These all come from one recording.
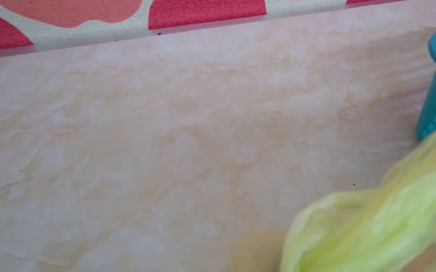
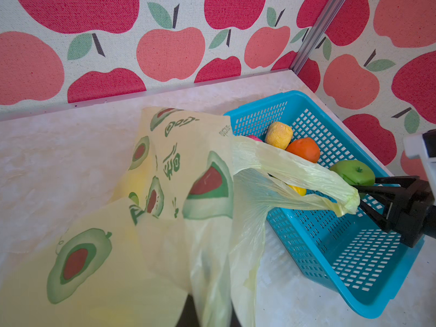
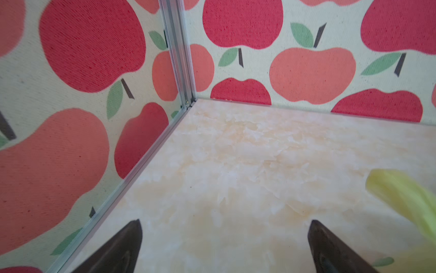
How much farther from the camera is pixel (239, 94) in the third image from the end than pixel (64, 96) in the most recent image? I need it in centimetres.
8.9 cm

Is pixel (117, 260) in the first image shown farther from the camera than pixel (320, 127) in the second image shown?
no

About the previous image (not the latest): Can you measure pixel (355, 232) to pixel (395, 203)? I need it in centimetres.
17.7 cm

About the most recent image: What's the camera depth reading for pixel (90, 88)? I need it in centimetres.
27.3 cm

